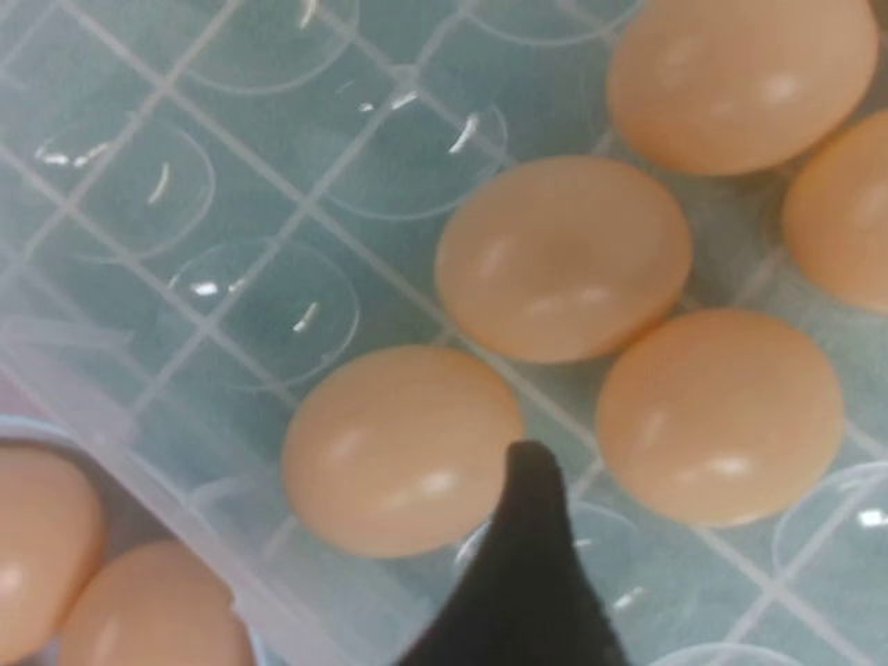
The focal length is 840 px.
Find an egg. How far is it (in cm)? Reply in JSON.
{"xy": [722, 418], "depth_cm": 15.9}
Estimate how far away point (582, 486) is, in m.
0.200
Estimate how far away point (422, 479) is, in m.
0.166
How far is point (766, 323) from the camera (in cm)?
16.9
